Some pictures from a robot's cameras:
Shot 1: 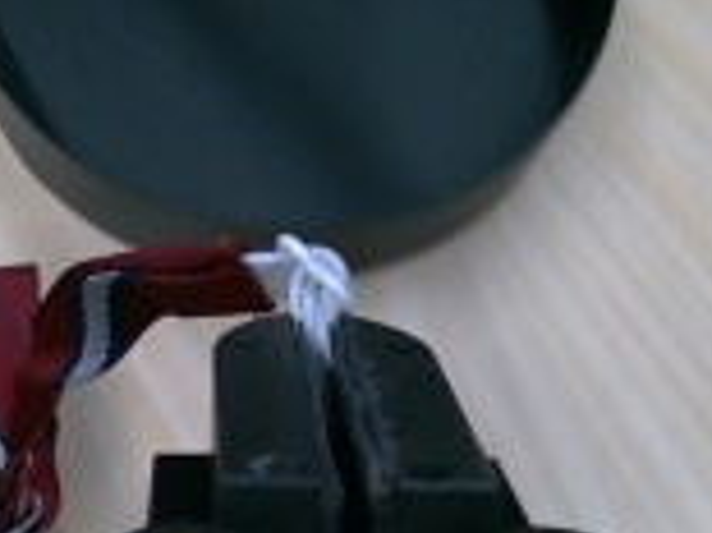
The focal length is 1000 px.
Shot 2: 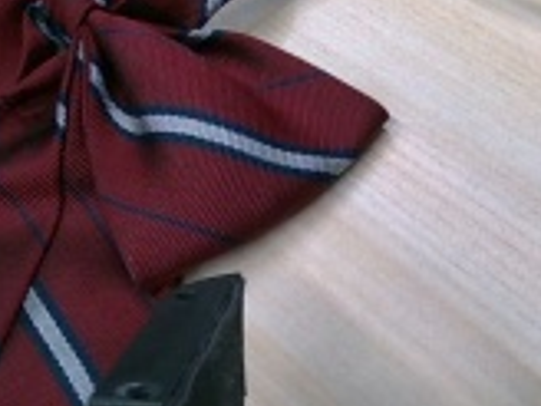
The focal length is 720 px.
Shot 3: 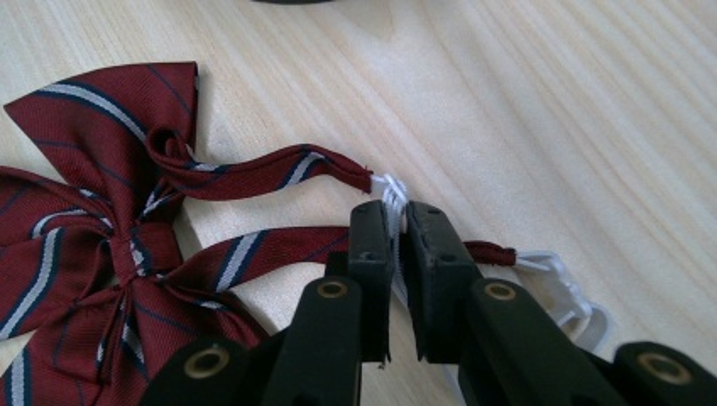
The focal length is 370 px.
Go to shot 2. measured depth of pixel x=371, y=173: 5.5 inches
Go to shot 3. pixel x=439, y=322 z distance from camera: 2.9 inches
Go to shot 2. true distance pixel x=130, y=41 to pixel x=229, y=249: 1.8 inches
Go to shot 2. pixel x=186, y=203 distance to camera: 5.2 inches
